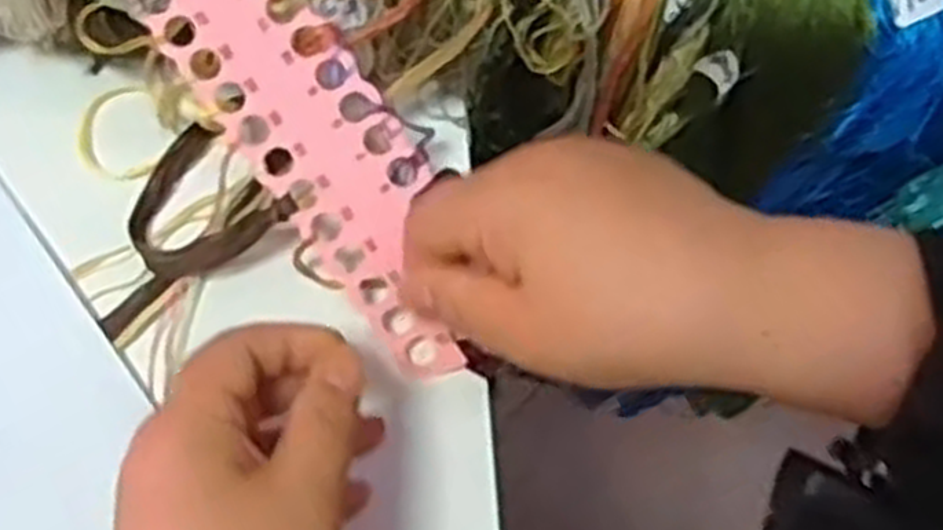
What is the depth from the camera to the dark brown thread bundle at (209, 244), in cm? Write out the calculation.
Edge pixels: (105, 336), (288, 197)
True size across the line of sight: about 9.3 cm
Size in the image = sqrt((288 - 105)^2 + (336 - 197)^2) = 230 px
Focal length: about 1100 px
Distance = focal length * true size / size in the image = 1100 * 9.3 / 230 = 44.5 cm
